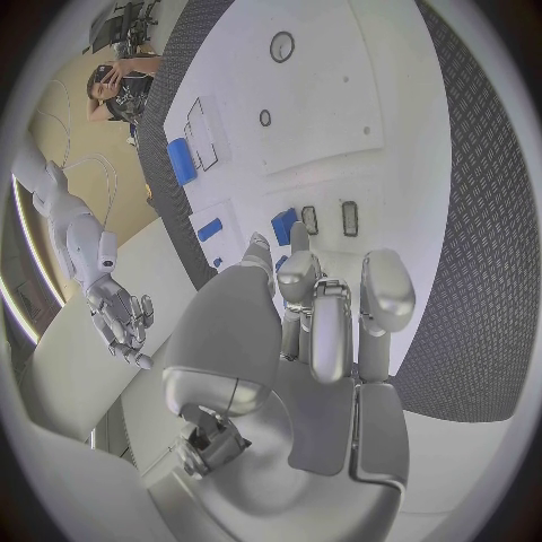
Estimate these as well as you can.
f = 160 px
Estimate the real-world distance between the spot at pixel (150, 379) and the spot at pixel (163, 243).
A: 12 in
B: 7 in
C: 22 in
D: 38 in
D
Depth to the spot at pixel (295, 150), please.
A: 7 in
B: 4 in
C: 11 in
B
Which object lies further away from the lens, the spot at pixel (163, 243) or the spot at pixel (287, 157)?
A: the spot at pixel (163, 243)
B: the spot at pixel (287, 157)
A
